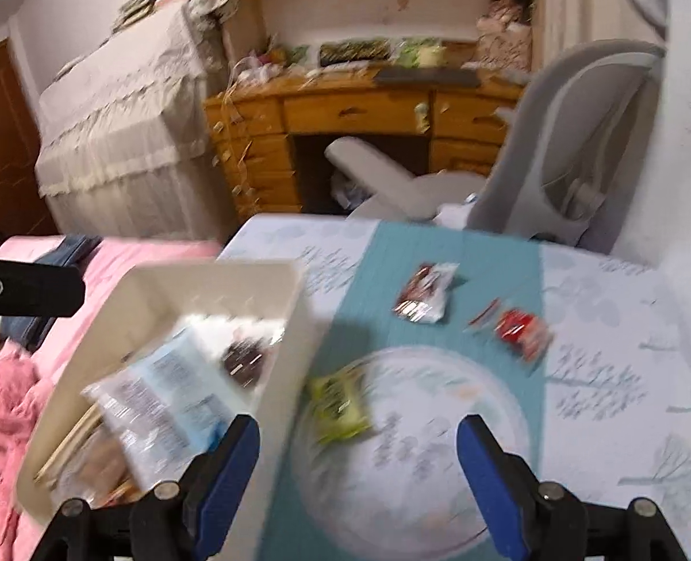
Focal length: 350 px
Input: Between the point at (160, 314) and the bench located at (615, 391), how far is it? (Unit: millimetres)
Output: 546 millimetres.
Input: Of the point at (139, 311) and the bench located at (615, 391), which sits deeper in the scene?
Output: The point at (139, 311).
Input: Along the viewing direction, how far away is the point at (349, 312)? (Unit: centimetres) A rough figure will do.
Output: 39 centimetres.
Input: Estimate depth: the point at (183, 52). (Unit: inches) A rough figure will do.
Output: 43 inches.
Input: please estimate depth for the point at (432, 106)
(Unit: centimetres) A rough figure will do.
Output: 93 centimetres.
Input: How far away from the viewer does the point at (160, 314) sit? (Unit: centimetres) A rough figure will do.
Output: 42 centimetres.
